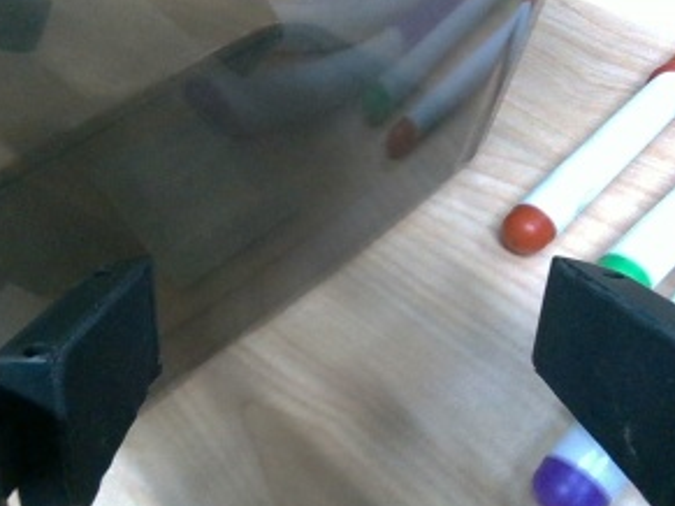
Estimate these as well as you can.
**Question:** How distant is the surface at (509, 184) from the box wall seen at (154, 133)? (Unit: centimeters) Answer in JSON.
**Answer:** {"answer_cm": 13}

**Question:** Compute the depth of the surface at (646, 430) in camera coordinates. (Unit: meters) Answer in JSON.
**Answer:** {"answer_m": 0.07}

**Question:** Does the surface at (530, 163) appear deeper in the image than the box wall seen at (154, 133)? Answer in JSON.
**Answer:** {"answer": true}

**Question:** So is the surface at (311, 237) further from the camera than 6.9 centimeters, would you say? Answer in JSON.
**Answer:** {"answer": true}

